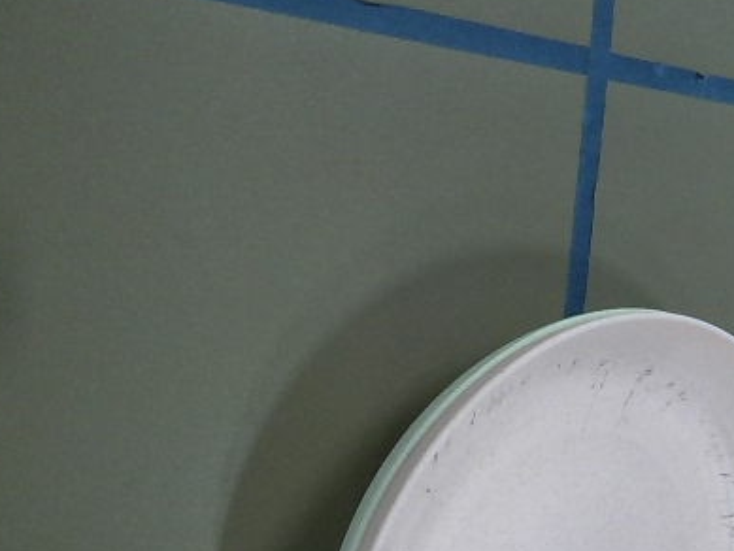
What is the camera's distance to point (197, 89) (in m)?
0.253

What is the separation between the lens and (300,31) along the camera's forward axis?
0.266m

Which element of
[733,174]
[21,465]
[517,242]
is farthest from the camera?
[733,174]

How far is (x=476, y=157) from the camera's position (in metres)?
0.299

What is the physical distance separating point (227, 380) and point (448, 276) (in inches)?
3.27

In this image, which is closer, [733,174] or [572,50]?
[572,50]

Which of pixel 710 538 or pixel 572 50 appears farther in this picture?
pixel 710 538

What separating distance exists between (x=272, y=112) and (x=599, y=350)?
134mm

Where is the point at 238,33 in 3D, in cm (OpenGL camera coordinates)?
(-3.7, 6.9, -25.7)

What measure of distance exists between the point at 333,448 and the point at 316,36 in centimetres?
12.8

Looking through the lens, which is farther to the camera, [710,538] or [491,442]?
[710,538]

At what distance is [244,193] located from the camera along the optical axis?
0.262 m

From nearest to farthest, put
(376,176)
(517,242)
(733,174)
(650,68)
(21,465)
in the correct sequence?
1. (21,465)
2. (376,176)
3. (517,242)
4. (650,68)
5. (733,174)

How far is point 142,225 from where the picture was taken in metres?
0.249

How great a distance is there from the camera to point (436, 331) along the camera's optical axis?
297mm

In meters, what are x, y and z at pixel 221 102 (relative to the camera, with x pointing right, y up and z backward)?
(-0.042, 0.049, -0.257)

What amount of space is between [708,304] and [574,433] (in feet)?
0.306

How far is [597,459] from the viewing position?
0.318 metres

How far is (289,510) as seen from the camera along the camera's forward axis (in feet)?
0.911

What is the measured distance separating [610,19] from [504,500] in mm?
176

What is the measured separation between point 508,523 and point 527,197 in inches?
4.53

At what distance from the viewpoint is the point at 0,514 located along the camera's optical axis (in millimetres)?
238

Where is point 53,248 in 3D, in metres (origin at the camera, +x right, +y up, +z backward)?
(-0.084, 0.007, -0.239)
